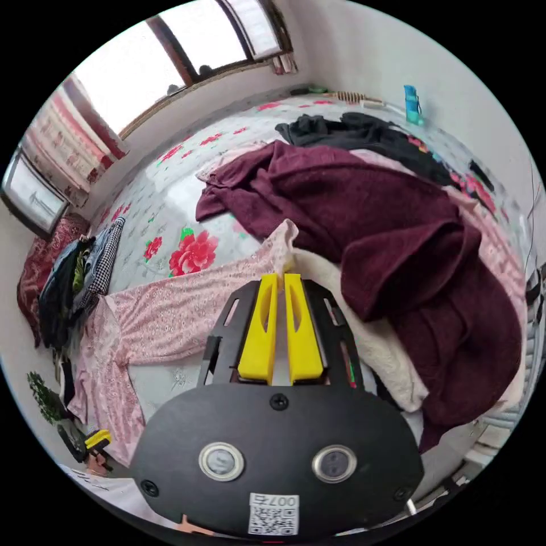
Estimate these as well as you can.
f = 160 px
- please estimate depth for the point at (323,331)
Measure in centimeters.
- 7.5 cm.
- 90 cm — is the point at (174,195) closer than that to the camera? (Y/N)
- Y.
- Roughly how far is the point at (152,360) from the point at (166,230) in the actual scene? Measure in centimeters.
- 36.2 cm.
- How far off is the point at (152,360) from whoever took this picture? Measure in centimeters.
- 26.4 cm.
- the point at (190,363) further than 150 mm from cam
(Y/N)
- Y.
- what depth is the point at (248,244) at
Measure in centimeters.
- 32.6 cm.
